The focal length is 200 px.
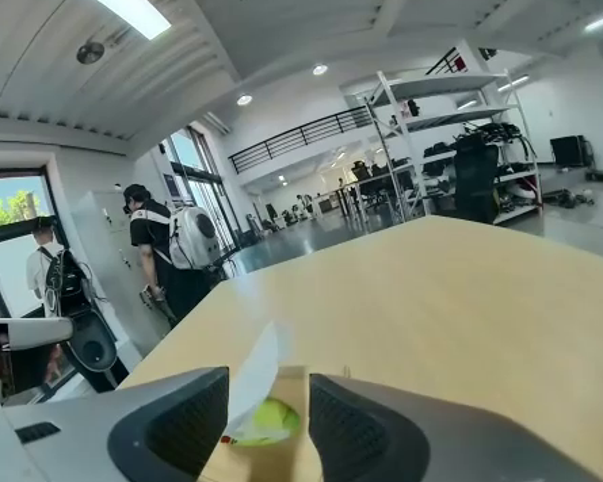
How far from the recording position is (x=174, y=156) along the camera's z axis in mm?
3746

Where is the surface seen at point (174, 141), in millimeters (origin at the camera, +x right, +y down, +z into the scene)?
(-2723, -2322, 3904)

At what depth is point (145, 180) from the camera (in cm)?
256.4

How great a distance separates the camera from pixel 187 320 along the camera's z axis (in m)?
0.560

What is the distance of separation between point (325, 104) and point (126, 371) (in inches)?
263.49

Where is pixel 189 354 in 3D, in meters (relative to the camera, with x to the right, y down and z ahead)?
(-0.244, 0.245, 0.362)

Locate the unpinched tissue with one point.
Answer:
(254, 367)

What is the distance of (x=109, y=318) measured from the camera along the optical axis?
1360 mm

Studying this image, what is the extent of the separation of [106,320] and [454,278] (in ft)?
8.004

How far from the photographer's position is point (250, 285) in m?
0.727

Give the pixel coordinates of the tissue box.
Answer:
(270, 477)

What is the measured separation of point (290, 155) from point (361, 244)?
5.202 m

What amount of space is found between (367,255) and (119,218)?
2.089 metres

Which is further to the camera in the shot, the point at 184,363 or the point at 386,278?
the point at 386,278

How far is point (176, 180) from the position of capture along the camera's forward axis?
11.121 ft

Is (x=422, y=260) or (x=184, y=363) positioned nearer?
(x=184, y=363)

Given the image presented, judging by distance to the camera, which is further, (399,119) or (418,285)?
(399,119)

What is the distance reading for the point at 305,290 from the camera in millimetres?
530

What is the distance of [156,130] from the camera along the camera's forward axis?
86.75 inches
